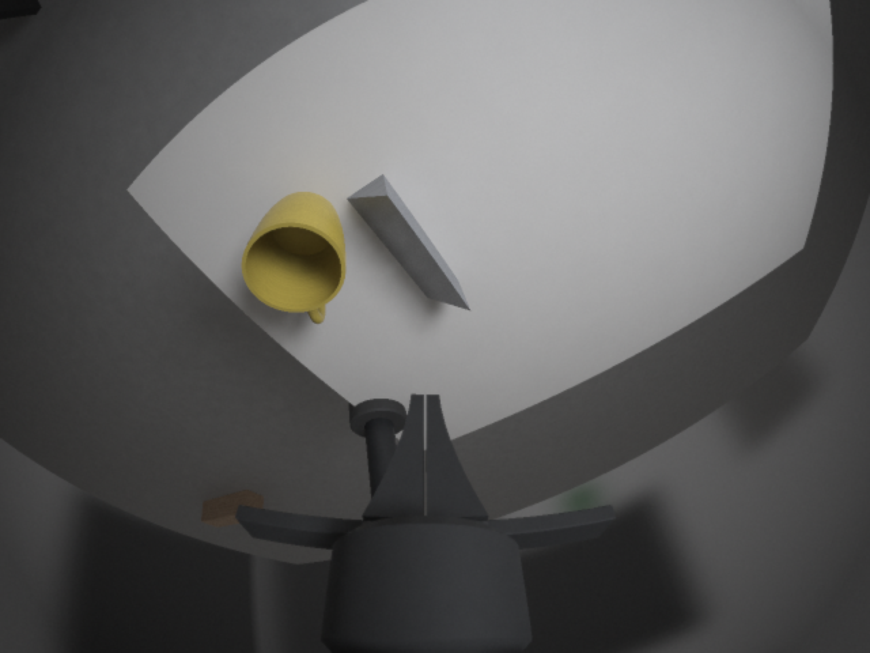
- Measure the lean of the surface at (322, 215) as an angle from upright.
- 3°.
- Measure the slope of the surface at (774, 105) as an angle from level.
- 0°.
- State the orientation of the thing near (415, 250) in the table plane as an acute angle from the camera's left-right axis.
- 60°.
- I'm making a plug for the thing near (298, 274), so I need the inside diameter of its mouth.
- 0.075 m.
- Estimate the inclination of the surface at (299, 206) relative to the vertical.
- 4°.
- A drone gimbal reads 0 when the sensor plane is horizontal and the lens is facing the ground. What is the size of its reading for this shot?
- 45°.
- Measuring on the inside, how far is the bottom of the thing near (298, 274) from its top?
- 0.074 m.
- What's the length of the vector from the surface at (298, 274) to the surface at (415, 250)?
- 0.109 m.
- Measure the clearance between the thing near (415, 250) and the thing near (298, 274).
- 0.014 m.
